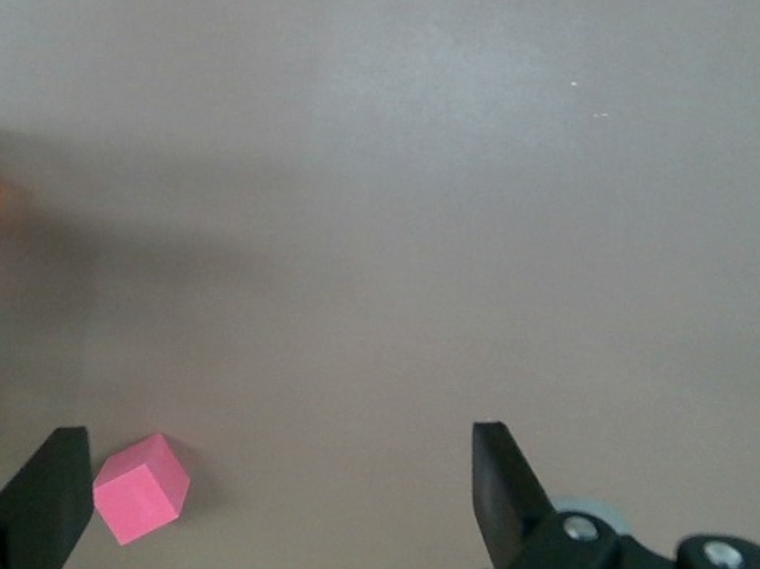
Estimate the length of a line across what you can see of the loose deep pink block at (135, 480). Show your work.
Real size: about 7.7 cm
Edge pixels: (121, 452), (160, 526)
Apparent size = sqrt((160 - 121)^2 + (526 - 452)^2) = 84 px
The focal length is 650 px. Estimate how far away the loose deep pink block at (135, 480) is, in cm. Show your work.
Depth = focal length * real size / apparent size = 650 * 7.7 / 84 = 59.6 cm
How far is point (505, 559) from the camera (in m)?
0.120
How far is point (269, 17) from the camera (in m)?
0.573
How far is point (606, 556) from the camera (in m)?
0.098
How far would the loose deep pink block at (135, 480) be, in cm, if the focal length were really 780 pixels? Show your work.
Depth = focal length * real size / apparent size = 780 * 7.7 / 84 = 71.5 cm
